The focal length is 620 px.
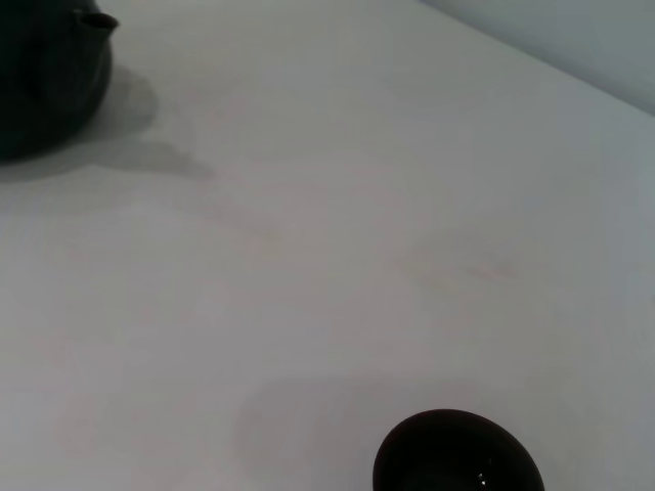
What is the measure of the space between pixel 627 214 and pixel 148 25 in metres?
0.354

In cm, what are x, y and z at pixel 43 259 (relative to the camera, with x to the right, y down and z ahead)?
(-13.5, 0.6, 29.1)

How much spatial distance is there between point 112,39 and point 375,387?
0.336 meters

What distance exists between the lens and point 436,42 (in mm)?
450

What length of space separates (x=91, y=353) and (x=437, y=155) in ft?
0.687

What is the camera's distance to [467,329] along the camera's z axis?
0.869 ft

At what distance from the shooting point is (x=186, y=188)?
0.330 meters

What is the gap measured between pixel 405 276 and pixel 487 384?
0.208ft

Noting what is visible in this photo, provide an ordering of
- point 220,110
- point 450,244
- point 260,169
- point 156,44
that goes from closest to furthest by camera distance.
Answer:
point 450,244 → point 260,169 → point 220,110 → point 156,44

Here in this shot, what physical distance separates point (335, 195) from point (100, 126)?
0.497 ft

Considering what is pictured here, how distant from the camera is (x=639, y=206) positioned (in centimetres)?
32.4

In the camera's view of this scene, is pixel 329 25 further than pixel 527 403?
Yes

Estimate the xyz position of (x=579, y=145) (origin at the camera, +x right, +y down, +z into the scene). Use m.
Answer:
(0.142, -0.059, 0.361)

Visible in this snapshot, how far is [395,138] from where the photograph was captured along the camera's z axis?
0.366m

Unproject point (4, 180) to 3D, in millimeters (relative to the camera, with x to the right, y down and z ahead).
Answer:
(-175, -35, 332)

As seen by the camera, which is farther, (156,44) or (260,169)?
(156,44)

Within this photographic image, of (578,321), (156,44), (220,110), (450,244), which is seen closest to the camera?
(578,321)

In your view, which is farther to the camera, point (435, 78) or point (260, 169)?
point (435, 78)

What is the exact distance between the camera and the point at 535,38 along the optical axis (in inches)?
17.03

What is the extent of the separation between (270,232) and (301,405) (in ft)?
0.323

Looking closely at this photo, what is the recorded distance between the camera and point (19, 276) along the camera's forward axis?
28.3 cm

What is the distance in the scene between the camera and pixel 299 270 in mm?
288

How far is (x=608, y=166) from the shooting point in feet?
1.139
